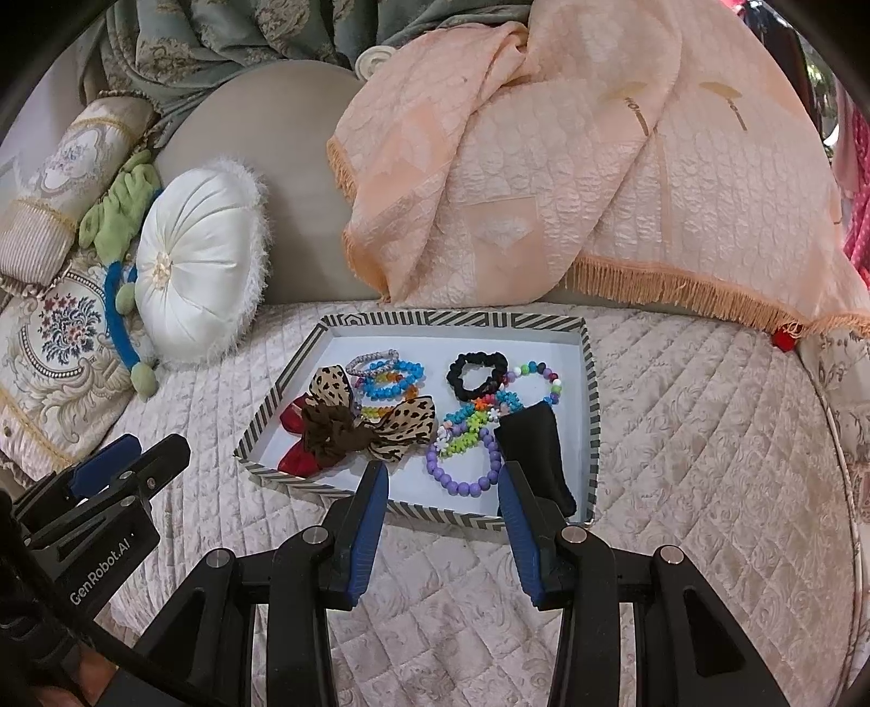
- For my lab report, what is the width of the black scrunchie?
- Approximately 2.4 inches.
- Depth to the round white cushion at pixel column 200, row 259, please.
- The depth is 15.8 inches.
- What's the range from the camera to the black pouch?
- Maybe 9.9 inches.
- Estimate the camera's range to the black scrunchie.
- Estimated at 13.2 inches.
